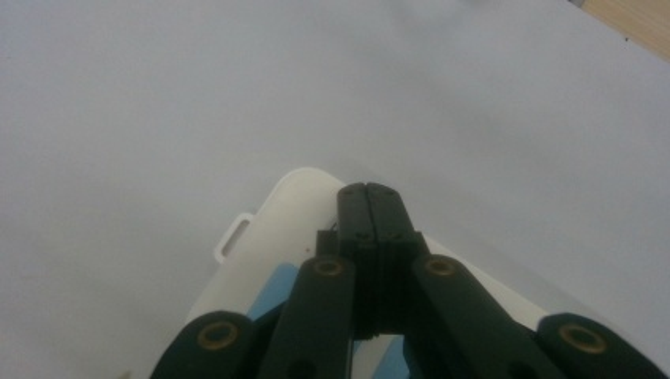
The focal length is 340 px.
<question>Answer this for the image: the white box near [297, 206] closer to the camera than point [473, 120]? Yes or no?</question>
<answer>yes</answer>
